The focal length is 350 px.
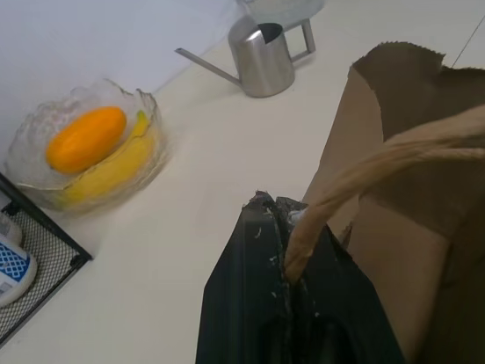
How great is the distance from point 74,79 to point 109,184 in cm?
19.4

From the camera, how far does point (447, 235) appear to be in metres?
0.193

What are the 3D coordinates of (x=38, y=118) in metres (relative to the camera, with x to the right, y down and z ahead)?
(-0.265, -0.083, 0.447)

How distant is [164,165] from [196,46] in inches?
11.55

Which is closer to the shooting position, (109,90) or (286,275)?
(286,275)

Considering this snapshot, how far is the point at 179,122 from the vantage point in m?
0.483

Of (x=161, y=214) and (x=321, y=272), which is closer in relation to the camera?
(x=321, y=272)

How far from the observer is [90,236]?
1.231 ft

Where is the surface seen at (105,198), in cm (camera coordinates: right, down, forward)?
(-15.1, 1.9, 38.4)

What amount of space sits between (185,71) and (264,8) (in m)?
0.172

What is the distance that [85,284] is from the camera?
33.3cm

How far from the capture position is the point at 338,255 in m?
0.065

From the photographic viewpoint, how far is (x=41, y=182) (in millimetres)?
417

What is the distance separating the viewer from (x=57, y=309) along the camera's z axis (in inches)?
12.67

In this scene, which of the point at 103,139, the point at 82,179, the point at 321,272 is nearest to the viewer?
the point at 321,272

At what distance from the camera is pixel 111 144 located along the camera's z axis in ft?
1.457

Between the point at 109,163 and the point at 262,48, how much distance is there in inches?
8.87
